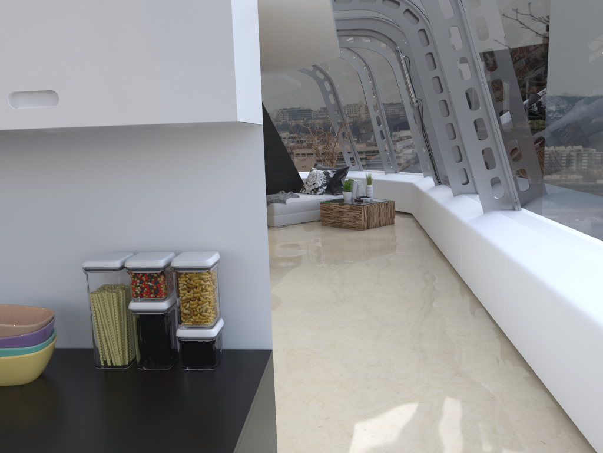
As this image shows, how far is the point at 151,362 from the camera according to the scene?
145 centimetres

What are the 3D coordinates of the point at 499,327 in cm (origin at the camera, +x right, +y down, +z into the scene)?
(153, 78, 403)

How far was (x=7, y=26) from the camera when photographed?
1.16 meters

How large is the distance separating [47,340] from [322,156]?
429 inches

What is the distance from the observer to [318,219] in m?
9.49

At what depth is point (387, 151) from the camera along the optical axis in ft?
36.0

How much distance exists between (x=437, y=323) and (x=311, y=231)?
4530 millimetres

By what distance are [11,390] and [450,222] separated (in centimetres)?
508

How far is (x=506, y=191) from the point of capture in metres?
5.10

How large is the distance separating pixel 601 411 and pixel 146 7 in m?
2.38

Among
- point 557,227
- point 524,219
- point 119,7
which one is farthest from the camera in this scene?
point 524,219

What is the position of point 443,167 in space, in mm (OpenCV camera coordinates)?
(2179, -911, 8035)

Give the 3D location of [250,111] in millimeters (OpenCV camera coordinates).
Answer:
(-127, -287, 1302)

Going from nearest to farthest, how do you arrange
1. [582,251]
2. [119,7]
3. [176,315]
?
[119,7]
[176,315]
[582,251]

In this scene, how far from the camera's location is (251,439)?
4.05ft

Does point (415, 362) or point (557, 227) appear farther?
point (557, 227)

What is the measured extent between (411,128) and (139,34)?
885 centimetres

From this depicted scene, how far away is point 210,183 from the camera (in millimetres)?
1522

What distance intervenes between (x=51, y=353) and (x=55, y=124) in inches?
25.4

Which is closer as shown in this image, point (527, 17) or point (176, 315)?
point (176, 315)

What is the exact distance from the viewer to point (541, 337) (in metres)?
3.01

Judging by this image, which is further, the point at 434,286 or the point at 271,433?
the point at 434,286

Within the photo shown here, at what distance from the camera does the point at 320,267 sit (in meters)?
6.12
